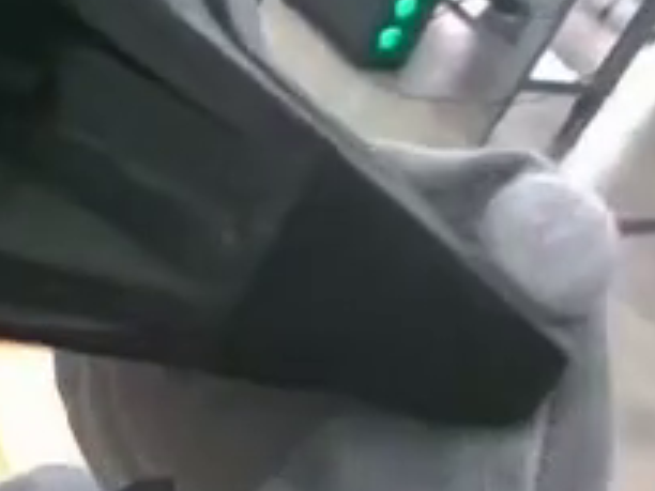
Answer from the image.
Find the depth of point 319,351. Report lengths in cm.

~11.5 centimetres.

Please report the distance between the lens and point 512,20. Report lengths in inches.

~160.6 inches.

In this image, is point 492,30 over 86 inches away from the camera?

Yes.

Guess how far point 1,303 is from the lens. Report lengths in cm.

~11.1 centimetres.

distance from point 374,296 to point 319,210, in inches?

~0.4 inches.

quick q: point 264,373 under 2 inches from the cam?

No.

